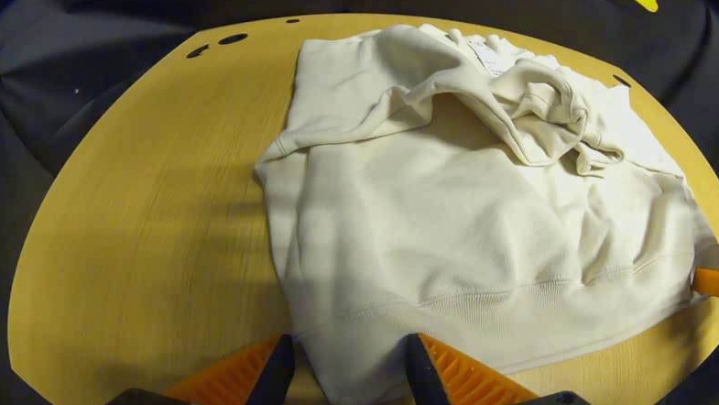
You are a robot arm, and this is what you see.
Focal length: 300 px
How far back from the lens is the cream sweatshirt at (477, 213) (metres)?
Estimated at 0.161 metres.
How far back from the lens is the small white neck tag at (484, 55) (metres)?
Estimated at 0.346 metres.
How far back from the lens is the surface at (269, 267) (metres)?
Estimated at 0.154 metres.
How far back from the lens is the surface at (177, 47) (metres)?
Estimated at 0.425 metres.
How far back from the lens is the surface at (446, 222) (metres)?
Estimated at 0.160 metres.
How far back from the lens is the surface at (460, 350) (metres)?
Estimated at 0.117 metres.
